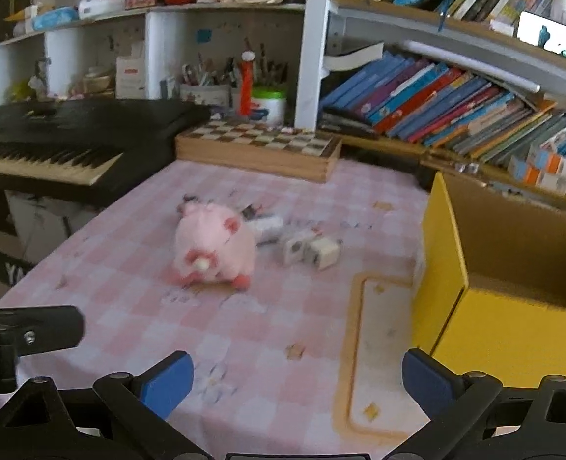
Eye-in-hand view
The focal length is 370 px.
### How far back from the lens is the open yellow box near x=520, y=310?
197 millimetres

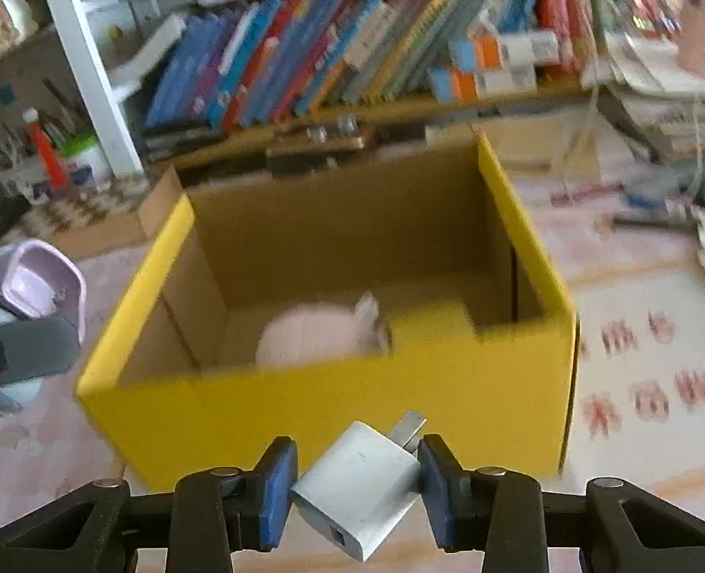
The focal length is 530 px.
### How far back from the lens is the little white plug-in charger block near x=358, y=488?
117 millimetres

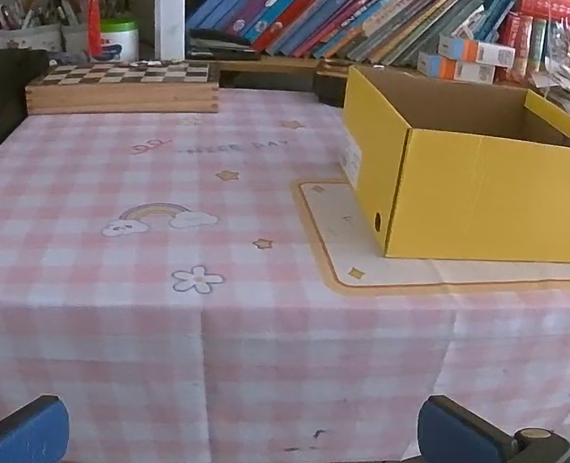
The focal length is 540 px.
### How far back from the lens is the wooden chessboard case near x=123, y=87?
735 millimetres

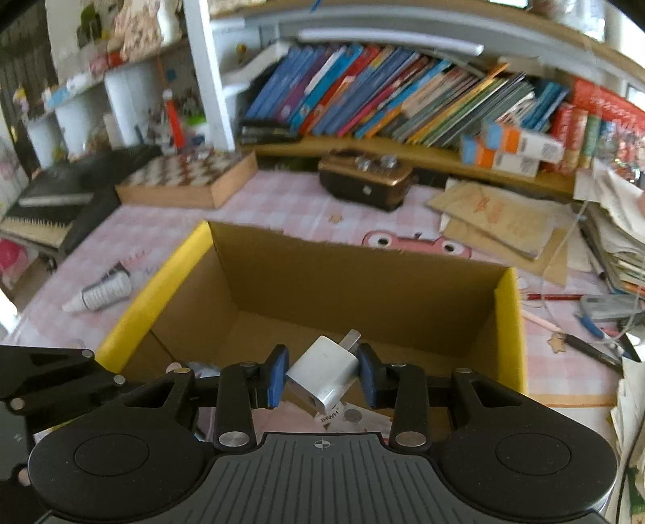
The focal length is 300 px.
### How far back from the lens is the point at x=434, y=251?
361 millimetres

